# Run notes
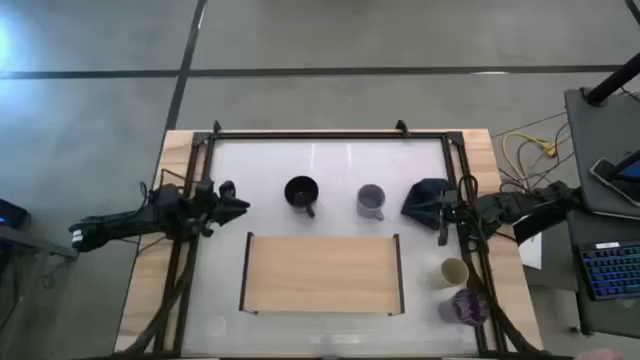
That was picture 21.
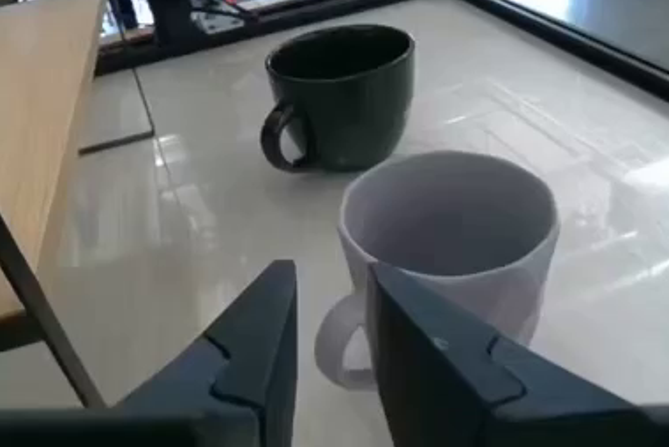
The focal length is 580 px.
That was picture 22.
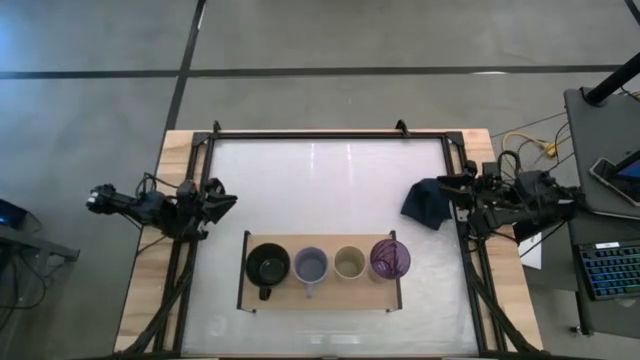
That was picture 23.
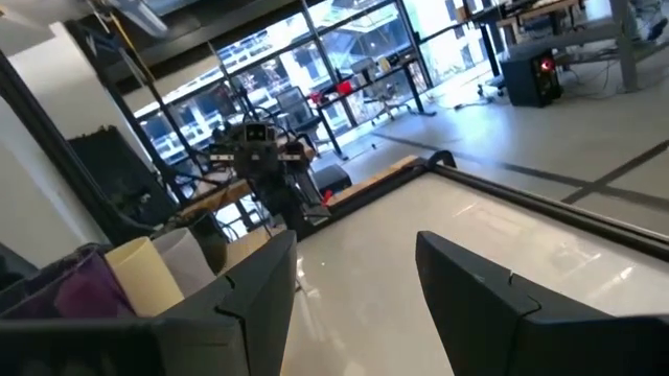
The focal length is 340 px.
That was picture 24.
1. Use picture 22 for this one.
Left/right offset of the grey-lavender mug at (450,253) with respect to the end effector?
71 mm right or so.
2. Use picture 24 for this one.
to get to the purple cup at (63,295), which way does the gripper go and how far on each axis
The fingertips need to go 184 mm left, 85 mm down and 82 mm forward.
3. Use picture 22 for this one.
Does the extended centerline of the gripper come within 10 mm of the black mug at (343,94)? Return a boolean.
false
